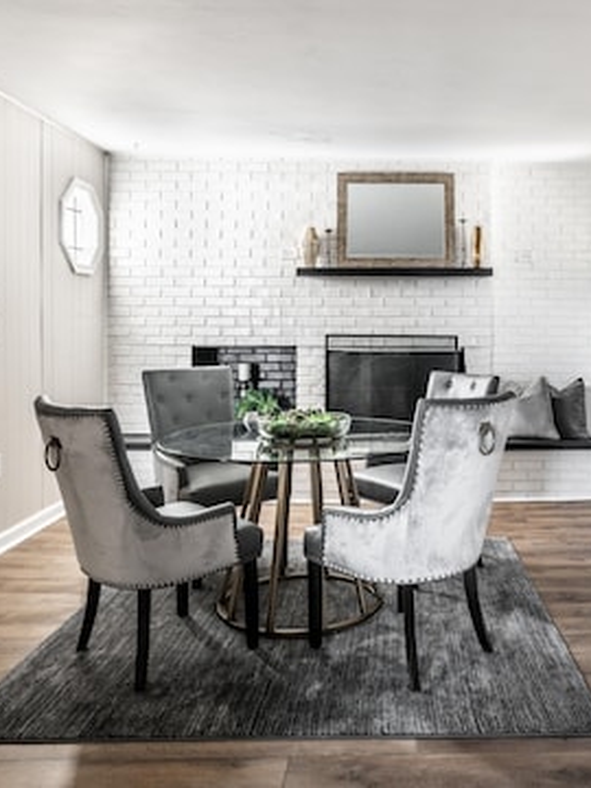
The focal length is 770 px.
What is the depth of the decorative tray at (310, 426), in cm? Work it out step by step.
Opposite edges: (259, 428), (350, 428)
Actual size ≈ 35.0 cm
Apparent size = 350 − 259 = 91 px
Depth = focal length × actual size ÷ apparent size = 770 × 35.0 ÷ 91 = 296.2 cm
